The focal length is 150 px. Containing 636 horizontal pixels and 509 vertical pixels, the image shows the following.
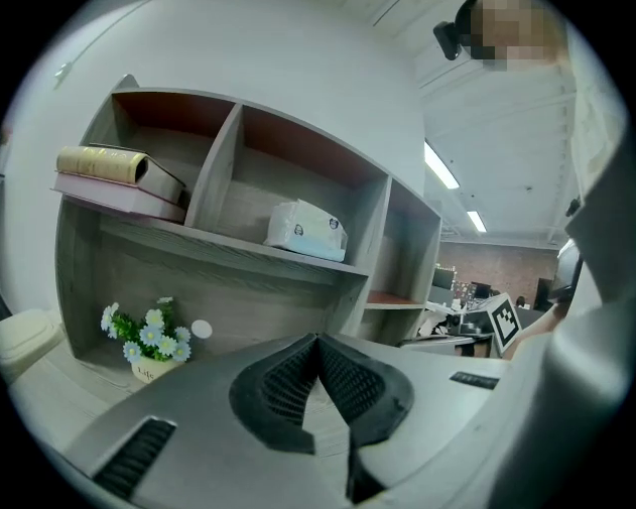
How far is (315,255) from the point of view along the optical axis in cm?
25.9

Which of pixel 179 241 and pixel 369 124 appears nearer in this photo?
pixel 179 241

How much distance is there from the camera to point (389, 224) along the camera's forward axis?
18.20 inches

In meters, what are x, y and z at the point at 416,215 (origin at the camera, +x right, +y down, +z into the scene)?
(0.309, -0.123, 0.417)

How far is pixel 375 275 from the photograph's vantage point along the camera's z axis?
45.7 centimetres

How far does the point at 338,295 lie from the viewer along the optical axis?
35.5 cm

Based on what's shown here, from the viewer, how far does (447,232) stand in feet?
13.088

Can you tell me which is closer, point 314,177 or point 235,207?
point 235,207

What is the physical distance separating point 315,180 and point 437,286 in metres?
2.734

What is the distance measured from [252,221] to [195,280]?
0.589ft

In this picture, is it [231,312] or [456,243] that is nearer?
[231,312]

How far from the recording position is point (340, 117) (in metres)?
0.363

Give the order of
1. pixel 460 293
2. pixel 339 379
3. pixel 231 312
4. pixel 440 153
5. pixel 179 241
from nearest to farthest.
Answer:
pixel 339 379
pixel 179 241
pixel 231 312
pixel 440 153
pixel 460 293

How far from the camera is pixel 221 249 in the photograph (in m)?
0.277

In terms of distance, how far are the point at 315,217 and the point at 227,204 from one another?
19.2 cm

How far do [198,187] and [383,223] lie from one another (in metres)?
0.312

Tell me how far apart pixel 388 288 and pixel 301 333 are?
0.319 meters

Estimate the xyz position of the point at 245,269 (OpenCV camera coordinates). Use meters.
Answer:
(-0.153, 0.032, 0.303)

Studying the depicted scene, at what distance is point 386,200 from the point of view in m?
0.282

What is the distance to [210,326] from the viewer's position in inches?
11.36

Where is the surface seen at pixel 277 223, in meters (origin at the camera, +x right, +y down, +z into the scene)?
(-0.066, -0.051, 0.240)

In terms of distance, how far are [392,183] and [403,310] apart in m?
0.384

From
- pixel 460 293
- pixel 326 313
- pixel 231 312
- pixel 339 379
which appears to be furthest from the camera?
pixel 460 293
